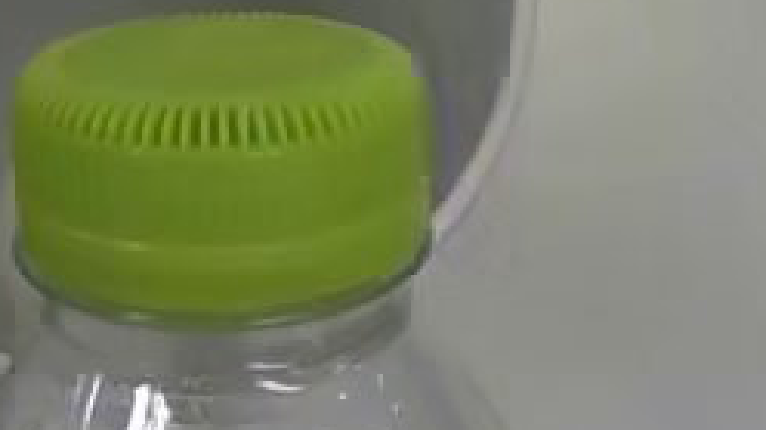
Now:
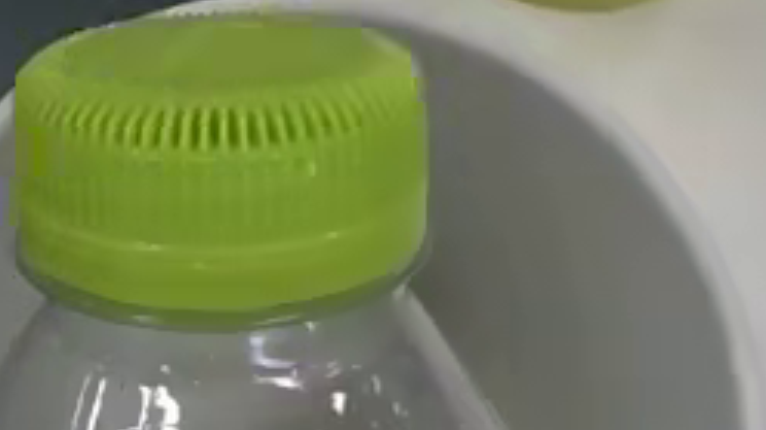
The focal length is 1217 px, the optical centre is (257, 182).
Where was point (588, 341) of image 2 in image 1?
[421, 12]
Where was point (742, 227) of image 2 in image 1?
[630, 50]
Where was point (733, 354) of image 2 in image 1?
out of view
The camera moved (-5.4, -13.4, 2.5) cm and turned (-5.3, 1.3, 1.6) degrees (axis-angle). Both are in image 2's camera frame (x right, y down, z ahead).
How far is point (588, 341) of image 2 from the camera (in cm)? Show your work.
Match in image 1: (421, 12)
Lens distortion: small
With the camera's turn undone = (421, 12) rotated by (5.3, -1.3, -1.6) degrees = (389, -108)
Parallax in y = -108 − 341 = -449 px
Pixels from centre = -108 − 182 = -290 px
Depth = (focal length × move down − pixels from centre × move ahead) ÷ parallax = (1217 × (-13.4) − (-290) × 2.5) ÷ (-449) = (-16307.8 − (-725)) ÷ (-449) = -15582.8 ÷ (-449) = 34.7 cm
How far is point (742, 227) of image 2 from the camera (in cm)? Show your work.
Match in image 1: (630, 50)
Lens distortion: small
With the camera's turn undone = (630, 50) rotated by (5.3, -1.3, -1.6) degrees = (600, -74)
Parallax in y = -74 − 227 = -301 px
Pixels from centre = -74 − 182 = -256 px
Depth = (focal length × move down − pixels from centre × move ahead) ÷ parallax = (1217 × (-13.4) − (-256) × 2.5) ÷ (-301) = (-16307.8 − (-640)) ÷ (-301) = -15667.8 ÷ (-301) = 52.1 cm
